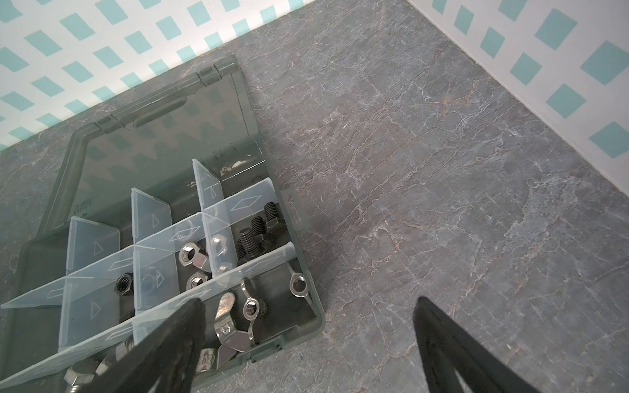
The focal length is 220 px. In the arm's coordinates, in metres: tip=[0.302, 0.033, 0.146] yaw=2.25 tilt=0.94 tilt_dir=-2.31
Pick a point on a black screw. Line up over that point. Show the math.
Black screw: at (250, 243)
Going straight down, the gripper lands at: (335, 308)
Error right in the image ≈ -0.075 m
Error up in the image ≈ 0.053 m
Image right, in the arm's axes = (cos(yaw), sin(yaw)) = (cos(2.25), sin(2.25)) = (-0.628, 0.778)
Image up, in the arm's axes = (-sin(yaw), cos(yaw)) = (-0.778, -0.628)
Move = error right * image right + error up * image up = -0.075 * (-0.628, 0.778) + 0.053 * (-0.778, -0.628) = (0.006, -0.092) m
Target = tip + move = (0.302, 0.033) + (0.006, -0.092) = (0.308, -0.059) m
Distance to move = sqrt(0.006^2 + (-0.092)^2) = 0.092 m
Already lined up (within 0.02 m)? 0.092 >= 0.02, so no
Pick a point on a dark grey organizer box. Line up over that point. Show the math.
Dark grey organizer box: at (213, 134)
Going straight down, the gripper lands at: (335, 308)
Error right in the image ≈ -0.169 m
Error up in the image ≈ 0.217 m
Image right, in the arm's axes = (cos(yaw), sin(yaw)) = (cos(2.25), sin(2.25)) = (-0.628, 0.778)
Image up, in the arm's axes = (-sin(yaw), cos(yaw)) = (-0.778, -0.628)
Move = error right * image right + error up * image up = -0.169 * (-0.628, 0.778) + 0.217 * (-0.778, -0.628) = (-0.063, -0.268) m
Target = tip + move = (0.302, 0.033) + (-0.063, -0.268) = (0.239, -0.235) m
Distance to move = sqrt((-0.063)^2 + (-0.268)^2) = 0.275 m
Already lined up (within 0.02 m)? 0.275 >= 0.02, so no
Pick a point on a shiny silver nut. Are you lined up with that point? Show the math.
Shiny silver nut: at (79, 374)
Going straight down, the gripper lands at: (335, 308)
Error right in the image ≈ -0.243 m
Error up in the image ≈ -0.052 m
Image right, in the arm's axes = (cos(yaw), sin(yaw)) = (cos(2.25), sin(2.25)) = (-0.628, 0.778)
Image up, in the arm's axes = (-sin(yaw), cos(yaw)) = (-0.778, -0.628)
Move = error right * image right + error up * image up = -0.243 * (-0.628, 0.778) + (-0.052) * (-0.778, -0.628) = (0.193, -0.156) m
Target = tip + move = (0.302, 0.033) + (0.193, -0.156) = (0.495, -0.123) m
Distance to move = sqrt(0.193^2 + (-0.156)^2) = 0.248 m
Lined up (within 0.02 m)? 0.248 >= 0.02, so no
